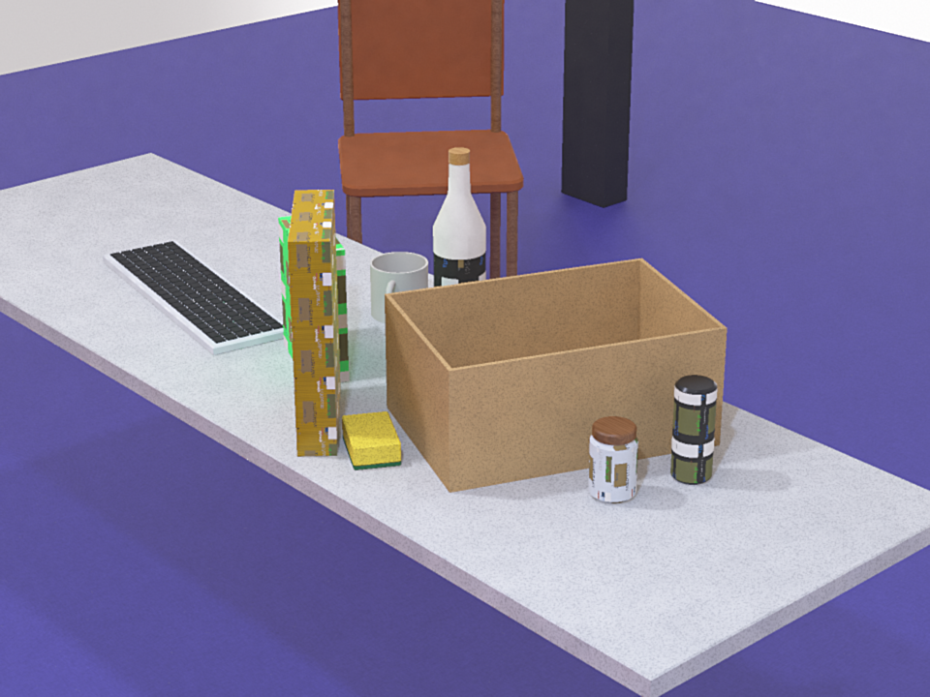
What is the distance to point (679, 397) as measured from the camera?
7.681ft

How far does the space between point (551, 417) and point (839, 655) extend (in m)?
1.334

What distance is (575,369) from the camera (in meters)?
2.359

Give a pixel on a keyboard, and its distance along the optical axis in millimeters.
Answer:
(196,297), 2904 millimeters

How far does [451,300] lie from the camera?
8.371 feet

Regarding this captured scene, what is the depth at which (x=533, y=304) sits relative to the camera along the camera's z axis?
259.8 cm

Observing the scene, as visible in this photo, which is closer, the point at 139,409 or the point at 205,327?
the point at 205,327

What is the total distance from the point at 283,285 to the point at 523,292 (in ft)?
1.223

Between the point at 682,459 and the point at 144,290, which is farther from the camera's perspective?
the point at 144,290

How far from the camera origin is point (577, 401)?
7.804 ft

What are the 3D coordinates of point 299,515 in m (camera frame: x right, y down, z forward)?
(-0.349, 0.353, 3.956)

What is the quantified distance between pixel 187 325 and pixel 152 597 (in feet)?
3.323

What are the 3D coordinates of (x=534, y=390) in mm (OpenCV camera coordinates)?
(87, 53, 2350)

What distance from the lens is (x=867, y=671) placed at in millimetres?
3427

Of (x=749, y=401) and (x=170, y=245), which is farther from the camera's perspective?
(x=749, y=401)

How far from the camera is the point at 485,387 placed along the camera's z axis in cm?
232.4

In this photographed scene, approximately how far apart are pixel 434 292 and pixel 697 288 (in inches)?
103.83

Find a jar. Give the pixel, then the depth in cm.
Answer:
[613, 460], 230.8 cm

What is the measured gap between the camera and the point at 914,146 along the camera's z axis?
6.200 metres
